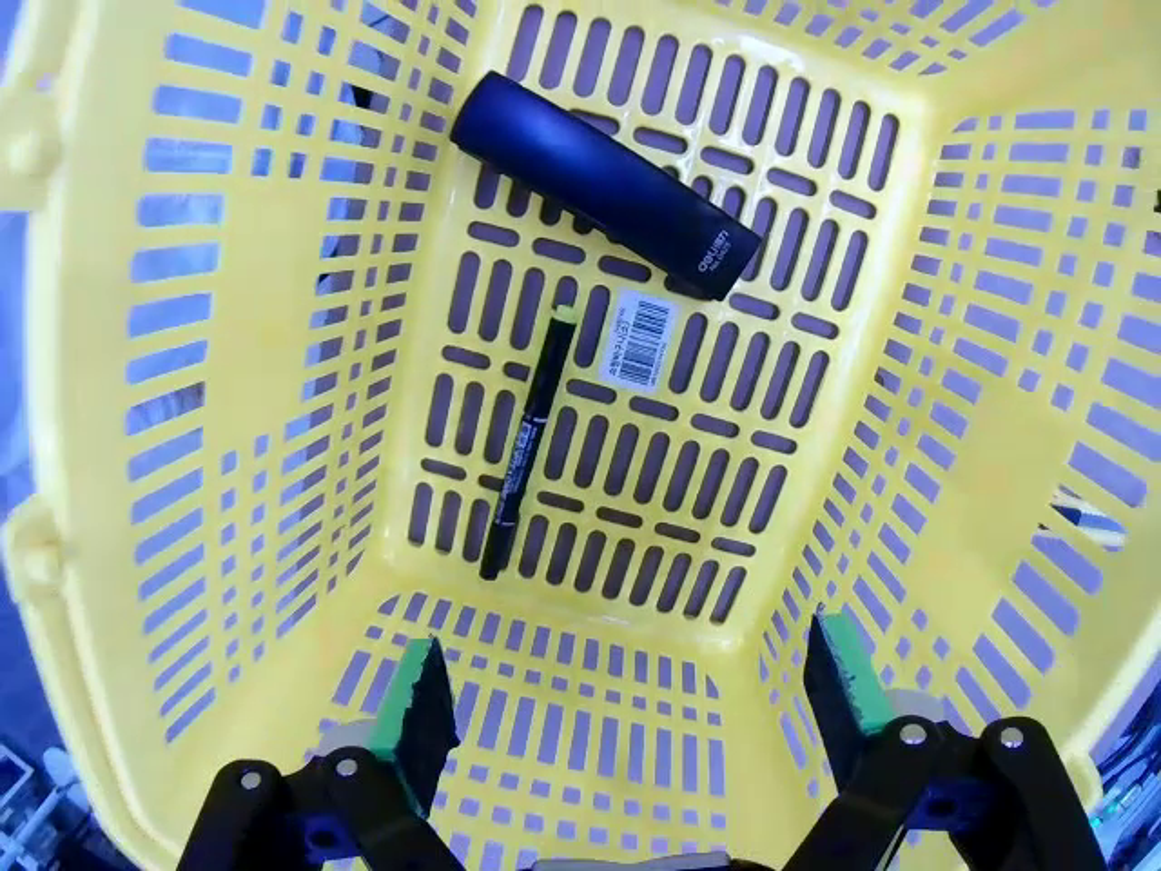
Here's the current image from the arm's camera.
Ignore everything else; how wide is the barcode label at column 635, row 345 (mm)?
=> 25
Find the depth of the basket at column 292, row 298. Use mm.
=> 175
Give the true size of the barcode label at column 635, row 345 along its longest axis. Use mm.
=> 39
